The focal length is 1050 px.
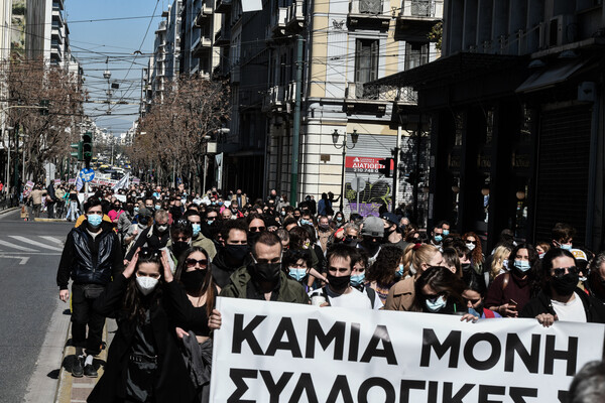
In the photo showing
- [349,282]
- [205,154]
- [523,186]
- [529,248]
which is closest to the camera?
[349,282]

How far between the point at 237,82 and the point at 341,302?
189 ft

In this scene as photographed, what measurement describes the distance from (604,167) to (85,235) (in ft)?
37.2

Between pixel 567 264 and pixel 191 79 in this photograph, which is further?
pixel 191 79

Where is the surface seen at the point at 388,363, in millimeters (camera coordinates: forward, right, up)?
(6359, 522, -981)

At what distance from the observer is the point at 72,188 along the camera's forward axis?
51.8m

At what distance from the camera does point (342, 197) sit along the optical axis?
40406 mm

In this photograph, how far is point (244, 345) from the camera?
21.0ft

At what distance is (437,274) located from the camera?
6.66 meters

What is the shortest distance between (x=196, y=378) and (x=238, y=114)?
2299 inches

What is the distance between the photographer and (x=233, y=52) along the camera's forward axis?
6644cm

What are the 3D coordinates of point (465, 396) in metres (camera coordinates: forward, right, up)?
(6.28, 0.97, -1.17)

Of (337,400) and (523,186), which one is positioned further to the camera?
(523,186)

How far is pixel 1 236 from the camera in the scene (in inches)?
1253

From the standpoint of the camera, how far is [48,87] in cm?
7131

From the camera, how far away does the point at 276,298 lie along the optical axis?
6965mm

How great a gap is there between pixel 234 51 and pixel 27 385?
56994mm

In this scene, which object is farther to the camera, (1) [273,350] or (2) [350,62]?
(2) [350,62]

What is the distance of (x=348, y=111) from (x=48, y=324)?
2765cm

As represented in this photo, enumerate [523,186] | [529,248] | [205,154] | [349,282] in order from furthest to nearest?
[205,154], [523,186], [529,248], [349,282]

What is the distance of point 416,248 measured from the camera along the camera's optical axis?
8.62 meters

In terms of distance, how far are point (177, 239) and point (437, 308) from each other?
491cm

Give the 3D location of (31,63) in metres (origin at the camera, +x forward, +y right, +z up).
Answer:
(73.44, -18.95, 9.63)
